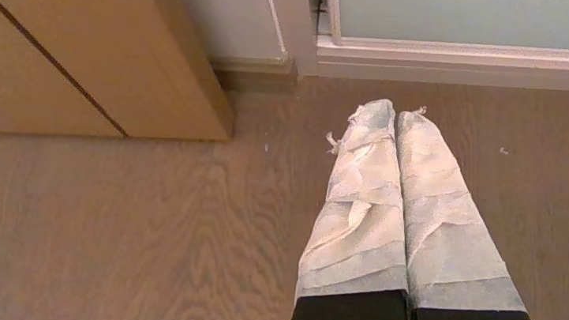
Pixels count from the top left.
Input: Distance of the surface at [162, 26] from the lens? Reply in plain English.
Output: It's 51.3 cm away.
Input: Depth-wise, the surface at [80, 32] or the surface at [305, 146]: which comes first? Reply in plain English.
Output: The surface at [80, 32], it seems.
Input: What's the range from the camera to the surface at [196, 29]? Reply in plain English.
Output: About 71.4 cm.
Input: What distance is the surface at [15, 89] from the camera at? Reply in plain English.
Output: It's roughly 67.4 cm from the lens.
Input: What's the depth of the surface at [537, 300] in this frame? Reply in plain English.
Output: It's 65.2 cm away.
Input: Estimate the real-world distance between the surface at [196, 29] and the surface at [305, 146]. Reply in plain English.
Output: Close to 22.9 cm.
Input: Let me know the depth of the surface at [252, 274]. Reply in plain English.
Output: Close to 72.0 cm.
